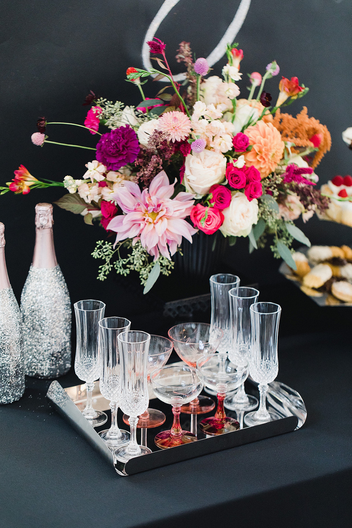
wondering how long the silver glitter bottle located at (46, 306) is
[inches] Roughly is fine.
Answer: About 12 inches, I think.
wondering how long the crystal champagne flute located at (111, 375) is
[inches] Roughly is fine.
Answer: About 8 inches, I think.
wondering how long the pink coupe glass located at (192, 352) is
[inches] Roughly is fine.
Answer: About 6 inches, I think.
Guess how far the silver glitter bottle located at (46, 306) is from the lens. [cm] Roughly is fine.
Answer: Roughly 137 centimetres.
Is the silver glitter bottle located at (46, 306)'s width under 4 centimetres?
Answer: no
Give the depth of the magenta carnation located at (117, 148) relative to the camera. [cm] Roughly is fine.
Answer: 130 centimetres, roughly.
